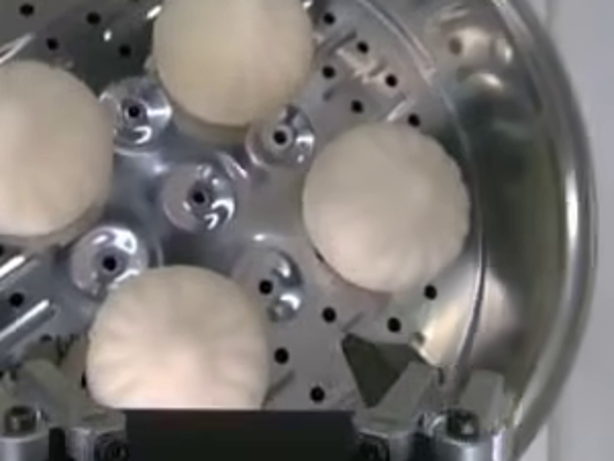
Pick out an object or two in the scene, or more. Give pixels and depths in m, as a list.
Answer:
- perforated tray [200,194]: 0.312 m

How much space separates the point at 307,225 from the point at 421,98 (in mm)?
95

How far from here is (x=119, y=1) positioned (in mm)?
321

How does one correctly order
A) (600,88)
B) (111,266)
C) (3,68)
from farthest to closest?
(600,88), (111,266), (3,68)

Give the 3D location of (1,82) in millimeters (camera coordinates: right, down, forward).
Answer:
(-125, -60, 253)

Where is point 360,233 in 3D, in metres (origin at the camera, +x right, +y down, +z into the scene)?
(0.021, 0.001, 0.291)

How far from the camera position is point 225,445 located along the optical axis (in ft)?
0.52

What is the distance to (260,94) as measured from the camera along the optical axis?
306mm

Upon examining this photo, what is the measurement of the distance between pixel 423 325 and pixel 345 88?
121 mm

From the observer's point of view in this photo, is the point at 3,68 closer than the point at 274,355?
Yes

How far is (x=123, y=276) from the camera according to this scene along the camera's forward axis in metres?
0.29

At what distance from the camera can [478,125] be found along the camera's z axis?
0.33m

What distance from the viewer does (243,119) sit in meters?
0.31

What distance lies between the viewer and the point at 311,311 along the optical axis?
0.32 metres

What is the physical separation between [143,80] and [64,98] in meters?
0.06

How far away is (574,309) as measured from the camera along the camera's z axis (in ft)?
0.86

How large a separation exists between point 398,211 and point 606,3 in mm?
410
